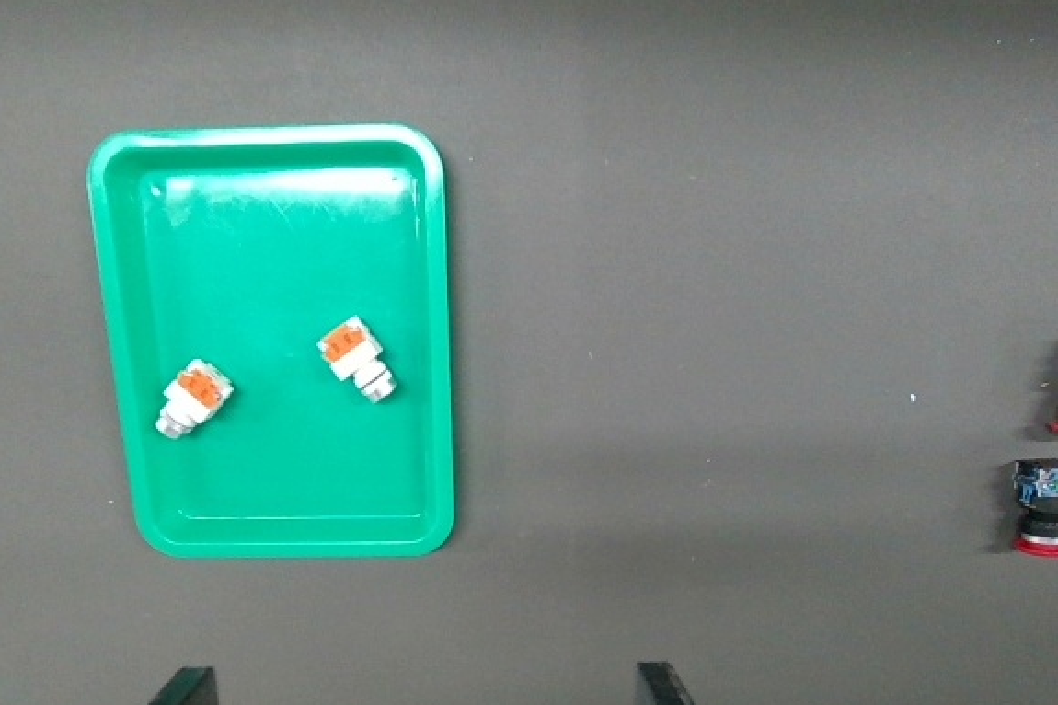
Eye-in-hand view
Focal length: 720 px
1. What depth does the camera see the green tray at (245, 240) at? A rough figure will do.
Depth: 56 cm.
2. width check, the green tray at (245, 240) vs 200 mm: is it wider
yep
